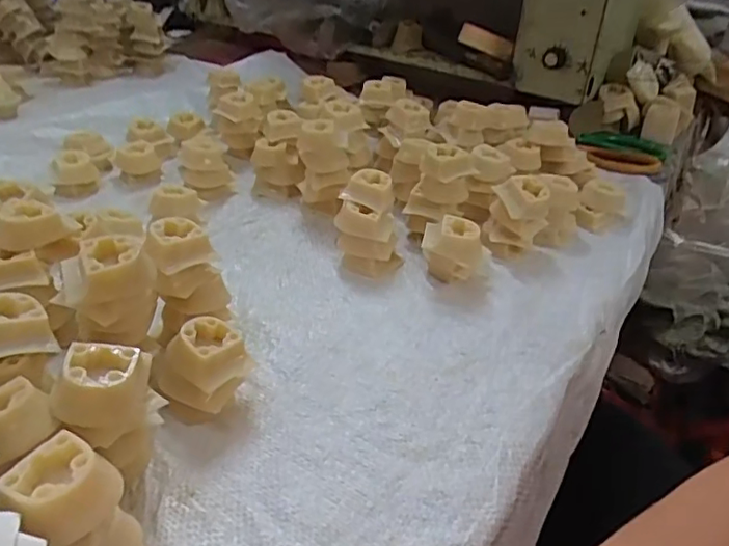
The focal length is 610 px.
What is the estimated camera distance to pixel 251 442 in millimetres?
340

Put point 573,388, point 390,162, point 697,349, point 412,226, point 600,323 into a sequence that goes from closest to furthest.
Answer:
point 573,388 < point 600,323 < point 412,226 < point 390,162 < point 697,349

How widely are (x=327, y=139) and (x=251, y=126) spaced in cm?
15.1

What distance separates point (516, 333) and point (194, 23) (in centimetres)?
93.0

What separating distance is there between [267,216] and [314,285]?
0.387ft

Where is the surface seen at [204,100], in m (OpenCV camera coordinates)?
(-0.204, -0.220, 0.770)

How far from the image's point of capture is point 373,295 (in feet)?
1.52

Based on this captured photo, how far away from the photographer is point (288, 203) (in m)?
0.58

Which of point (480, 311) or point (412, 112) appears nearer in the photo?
point (480, 311)

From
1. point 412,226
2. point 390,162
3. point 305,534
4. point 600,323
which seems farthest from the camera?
point 390,162

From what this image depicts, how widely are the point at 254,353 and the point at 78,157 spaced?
1.014 ft

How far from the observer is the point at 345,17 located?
0.85m

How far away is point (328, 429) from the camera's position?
0.35 m

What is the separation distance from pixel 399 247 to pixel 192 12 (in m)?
0.80

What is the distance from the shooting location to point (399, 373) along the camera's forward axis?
0.39 metres

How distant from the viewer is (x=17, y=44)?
85.1 cm

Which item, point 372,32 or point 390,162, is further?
point 372,32

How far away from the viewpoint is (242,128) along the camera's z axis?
25.19 inches

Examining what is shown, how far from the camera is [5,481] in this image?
224 millimetres

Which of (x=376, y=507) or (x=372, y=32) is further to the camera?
(x=372, y=32)

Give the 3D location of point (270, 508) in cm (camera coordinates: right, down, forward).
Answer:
(-4.7, 11.9, 30.6)

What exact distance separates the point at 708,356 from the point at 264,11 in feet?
3.57

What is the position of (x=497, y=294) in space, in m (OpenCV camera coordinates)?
(0.104, 0.017, 0.472)
